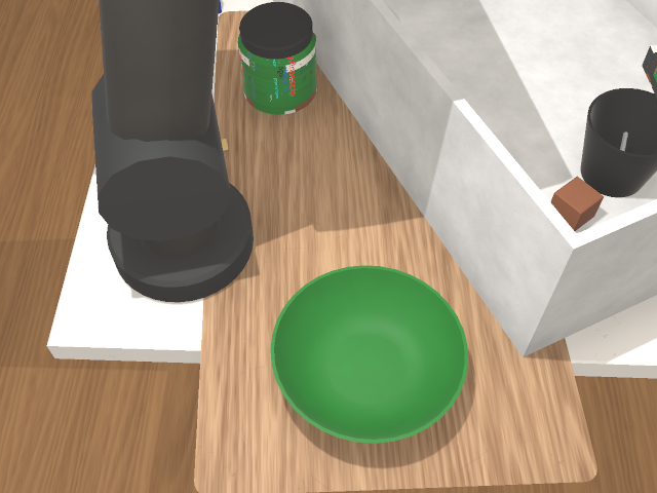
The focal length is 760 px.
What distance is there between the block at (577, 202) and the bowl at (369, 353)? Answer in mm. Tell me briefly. Best guess: 250 mm.
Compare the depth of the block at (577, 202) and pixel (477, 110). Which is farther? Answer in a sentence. It would be pixel (477, 110).
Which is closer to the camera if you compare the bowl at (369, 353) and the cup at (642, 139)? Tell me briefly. Looks like the bowl.
